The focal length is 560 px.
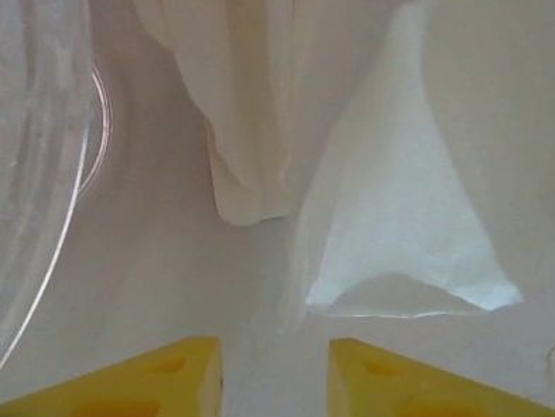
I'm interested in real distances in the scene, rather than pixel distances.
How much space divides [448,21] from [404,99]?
0.085 feet

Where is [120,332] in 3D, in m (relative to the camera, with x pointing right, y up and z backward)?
(-0.039, -0.031, -0.139)

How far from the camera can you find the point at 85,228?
5.29 inches

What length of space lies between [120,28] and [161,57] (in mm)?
12

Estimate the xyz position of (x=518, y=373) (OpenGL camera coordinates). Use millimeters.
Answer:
(69, -47, -163)

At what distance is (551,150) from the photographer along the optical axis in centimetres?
16.1

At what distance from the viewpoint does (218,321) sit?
14.4 cm

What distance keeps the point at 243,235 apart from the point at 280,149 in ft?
0.078

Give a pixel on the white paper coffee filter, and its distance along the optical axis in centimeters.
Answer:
(285, 40), 13.9 centimeters

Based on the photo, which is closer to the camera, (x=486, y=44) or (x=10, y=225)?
(x=10, y=225)

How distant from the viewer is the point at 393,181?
0.148 metres

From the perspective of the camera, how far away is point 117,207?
0.444 ft

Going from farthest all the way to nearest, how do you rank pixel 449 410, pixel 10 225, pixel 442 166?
pixel 442 166 > pixel 10 225 > pixel 449 410

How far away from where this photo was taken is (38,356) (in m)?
0.136

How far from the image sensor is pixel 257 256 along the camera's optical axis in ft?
0.472

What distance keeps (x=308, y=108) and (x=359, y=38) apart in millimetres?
23

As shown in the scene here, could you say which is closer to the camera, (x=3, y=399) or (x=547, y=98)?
(x=3, y=399)

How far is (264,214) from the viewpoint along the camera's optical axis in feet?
0.469
